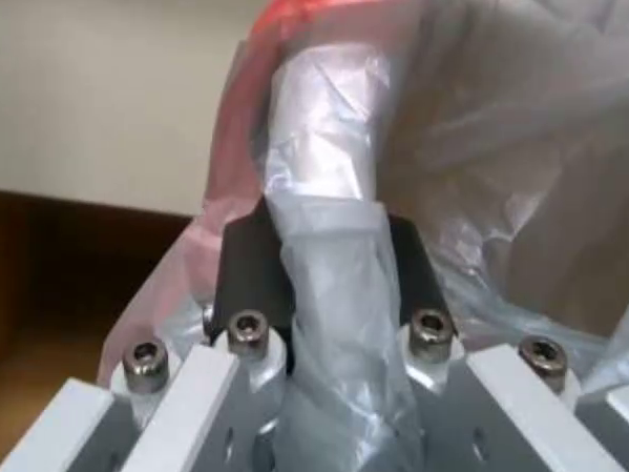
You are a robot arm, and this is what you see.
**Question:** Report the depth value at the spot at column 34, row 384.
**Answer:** 48.7 cm

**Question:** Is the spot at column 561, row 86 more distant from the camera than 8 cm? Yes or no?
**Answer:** Yes

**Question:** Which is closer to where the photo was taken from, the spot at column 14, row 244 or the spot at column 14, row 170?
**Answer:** The spot at column 14, row 170

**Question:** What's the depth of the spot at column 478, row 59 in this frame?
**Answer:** 11.6 cm

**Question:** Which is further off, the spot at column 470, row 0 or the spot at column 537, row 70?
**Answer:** The spot at column 537, row 70

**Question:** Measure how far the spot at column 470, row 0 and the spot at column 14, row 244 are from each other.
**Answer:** 51.3 cm

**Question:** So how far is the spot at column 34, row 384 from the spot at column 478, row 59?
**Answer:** 50.6 cm

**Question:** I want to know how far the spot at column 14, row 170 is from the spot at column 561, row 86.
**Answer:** 30.7 cm

